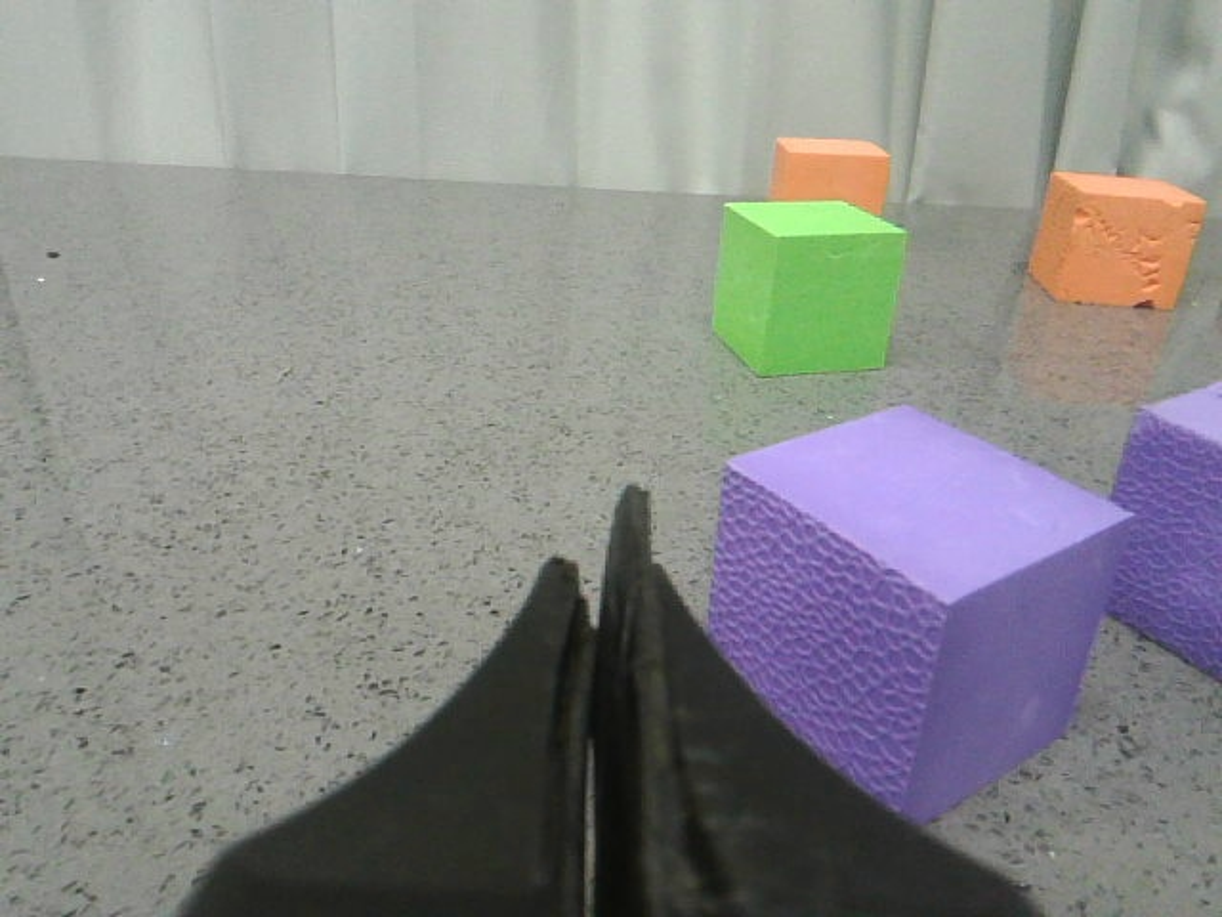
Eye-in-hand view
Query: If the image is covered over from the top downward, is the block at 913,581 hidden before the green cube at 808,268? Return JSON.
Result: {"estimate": "no"}
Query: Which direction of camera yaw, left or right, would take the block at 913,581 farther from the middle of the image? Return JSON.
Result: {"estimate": "left"}
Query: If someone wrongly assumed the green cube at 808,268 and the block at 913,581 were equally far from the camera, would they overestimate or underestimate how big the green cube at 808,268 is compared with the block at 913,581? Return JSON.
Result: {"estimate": "underestimate"}
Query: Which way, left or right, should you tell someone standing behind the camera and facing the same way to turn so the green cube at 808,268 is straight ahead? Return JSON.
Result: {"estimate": "right"}
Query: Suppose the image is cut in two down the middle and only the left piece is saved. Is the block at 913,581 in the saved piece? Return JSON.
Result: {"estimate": "no"}
